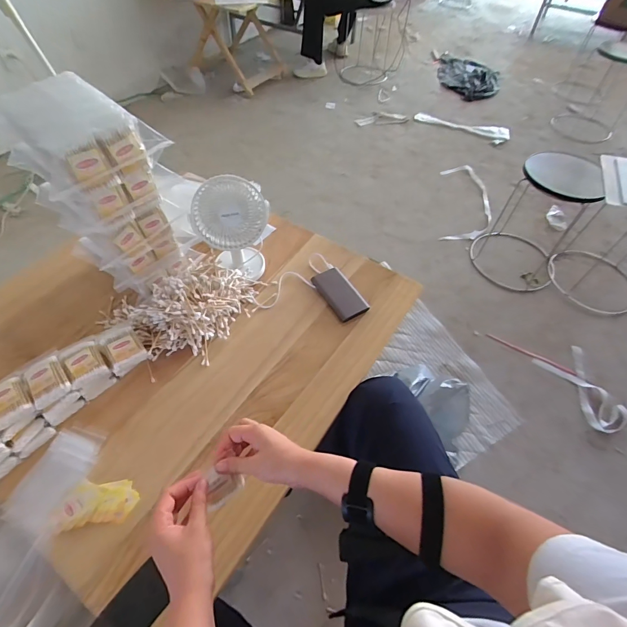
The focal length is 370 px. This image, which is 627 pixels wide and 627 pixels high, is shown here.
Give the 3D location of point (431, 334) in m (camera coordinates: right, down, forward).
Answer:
(0.427, 0.074, 1.323)

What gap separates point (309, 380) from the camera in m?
0.673

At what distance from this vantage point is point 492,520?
0.340 meters

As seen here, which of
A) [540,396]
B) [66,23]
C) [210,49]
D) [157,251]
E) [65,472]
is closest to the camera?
[65,472]

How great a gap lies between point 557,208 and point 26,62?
2571 millimetres

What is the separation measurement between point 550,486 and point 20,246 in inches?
84.25

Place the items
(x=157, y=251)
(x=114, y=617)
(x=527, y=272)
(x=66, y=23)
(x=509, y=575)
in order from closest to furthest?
(x=509, y=575) < (x=114, y=617) < (x=157, y=251) < (x=527, y=272) < (x=66, y=23)

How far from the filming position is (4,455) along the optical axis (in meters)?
0.565

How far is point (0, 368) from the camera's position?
0.672 metres

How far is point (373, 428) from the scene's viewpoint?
593mm

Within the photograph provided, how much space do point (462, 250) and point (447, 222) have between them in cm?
29.4

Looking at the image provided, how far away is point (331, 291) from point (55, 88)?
567 millimetres

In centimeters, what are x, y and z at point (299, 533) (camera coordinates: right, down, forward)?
(-3.7, 57.1, 95.1)

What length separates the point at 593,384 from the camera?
3.893 feet

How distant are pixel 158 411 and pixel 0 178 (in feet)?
5.646

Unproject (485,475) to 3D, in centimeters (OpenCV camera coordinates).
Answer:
(52.5, 49.4, 111.9)

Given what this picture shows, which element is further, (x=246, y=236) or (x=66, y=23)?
(x=66, y=23)

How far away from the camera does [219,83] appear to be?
2.385m

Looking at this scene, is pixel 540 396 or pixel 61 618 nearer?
pixel 61 618

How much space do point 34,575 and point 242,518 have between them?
29.1 centimetres

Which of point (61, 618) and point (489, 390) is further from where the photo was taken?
point (489, 390)

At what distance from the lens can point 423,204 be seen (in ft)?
5.980

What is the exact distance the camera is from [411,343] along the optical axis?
131.9 centimetres
